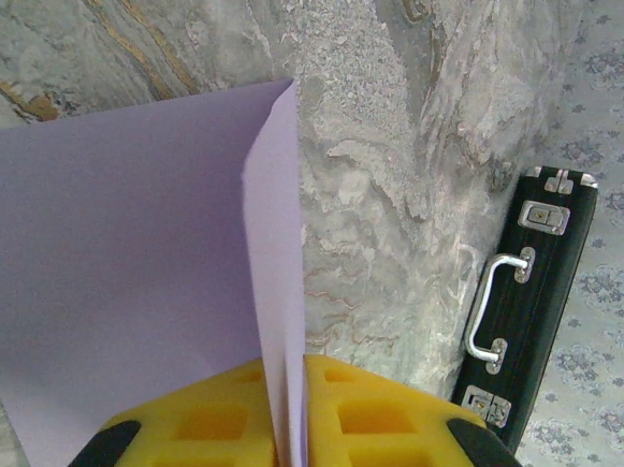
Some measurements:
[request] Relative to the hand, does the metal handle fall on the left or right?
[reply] right
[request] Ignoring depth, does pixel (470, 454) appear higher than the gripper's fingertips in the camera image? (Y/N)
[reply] N.
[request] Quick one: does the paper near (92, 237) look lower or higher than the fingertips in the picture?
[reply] Higher.
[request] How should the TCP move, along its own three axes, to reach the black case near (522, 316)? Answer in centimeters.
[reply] 22.7 to the right, 18.9 down, 26.2 forward
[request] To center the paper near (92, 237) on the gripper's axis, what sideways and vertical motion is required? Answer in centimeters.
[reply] 4.4 to the left, 2.9 up
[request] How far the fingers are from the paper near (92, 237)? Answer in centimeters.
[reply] 5.3
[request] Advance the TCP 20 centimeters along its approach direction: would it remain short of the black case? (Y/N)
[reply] Y.
